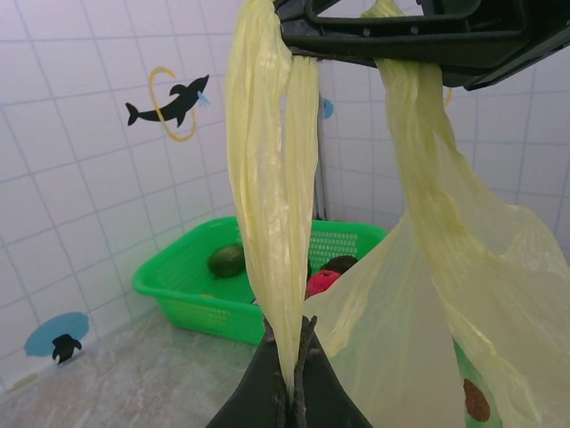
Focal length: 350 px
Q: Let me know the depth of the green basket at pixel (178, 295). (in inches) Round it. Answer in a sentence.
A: Looking through the camera, the green basket at pixel (178, 295) is about 19 in away.
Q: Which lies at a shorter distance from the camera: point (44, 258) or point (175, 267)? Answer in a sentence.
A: Of point (44, 258) and point (175, 267), the lower depth value goes to point (44, 258).
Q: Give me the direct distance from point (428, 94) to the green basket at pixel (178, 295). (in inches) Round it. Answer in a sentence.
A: From point (428, 94) to the green basket at pixel (178, 295) it is 17 in.
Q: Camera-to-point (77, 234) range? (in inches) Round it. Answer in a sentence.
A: Point (77, 234) appears at a camera distance of 21 in.
